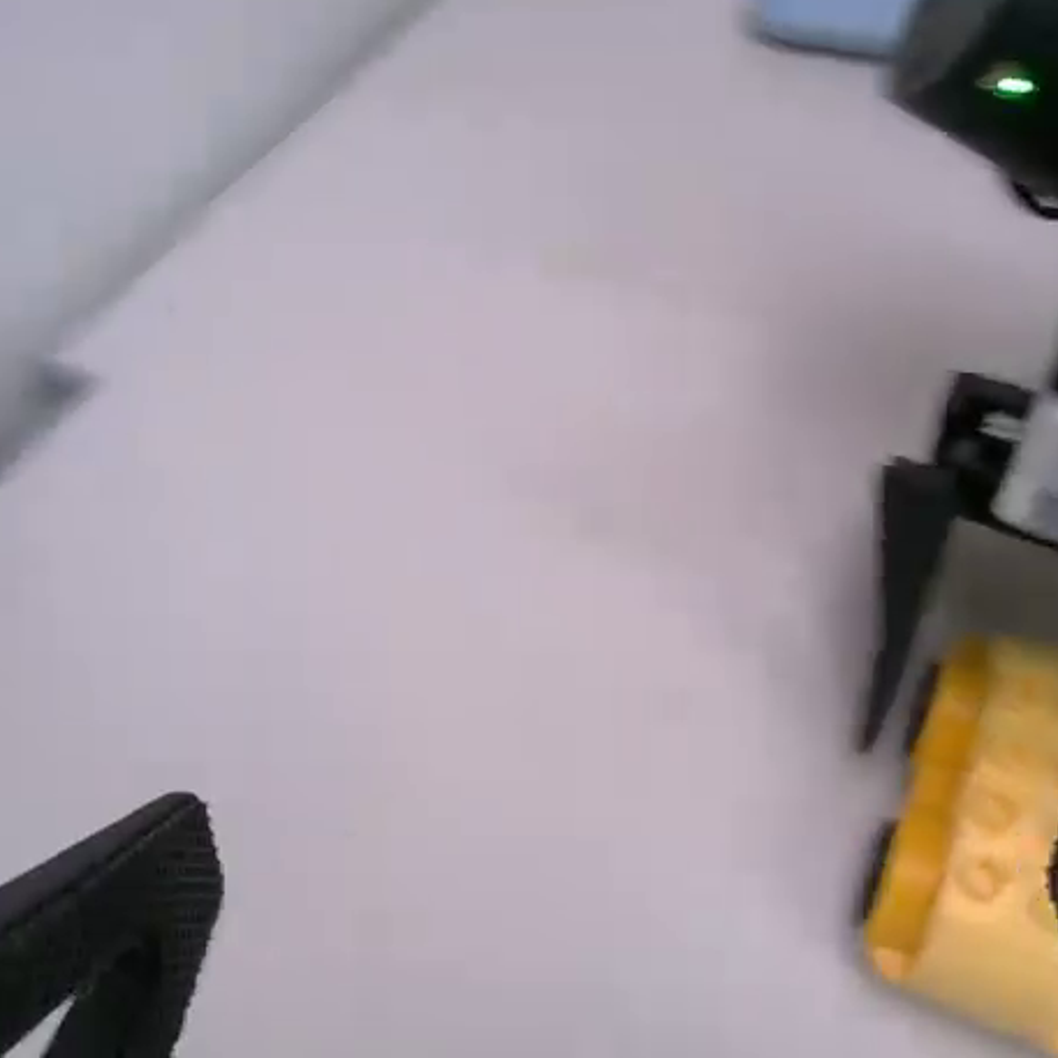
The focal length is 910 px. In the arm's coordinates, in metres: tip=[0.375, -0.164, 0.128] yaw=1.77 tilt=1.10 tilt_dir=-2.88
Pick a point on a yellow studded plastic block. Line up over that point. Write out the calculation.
Yellow studded plastic block: pixel (1026, 721)
Where the gripper would land: (722, 1035)
Error right in the picture ≈ 0.081 m
Error up in the picture ≈ 0.062 m
Picture right, in the arm's axes = (cos(yaw), sin(yaw)) = (cos(1.77), sin(1.77)) = (-0.198, 0.980)
Picture up, in the arm's axes = (-sin(yaw), cos(yaw)) = (-0.980, -0.198)
Move = error right · picture right + error up · picture up = 0.081 · (-0.198, 0.980) + 0.062 · (-0.980, -0.198) = (-0.077, 0.067) m
Goal = tip + move = (0.375, -0.164) + (-0.077, 0.067) = (0.298, -0.097) m
Distance to move = √((-0.077)² + 0.067²) = 0.102 m
Lined up to begin with (within 0.02 m)? 0.102 ≥ 0.02, so no
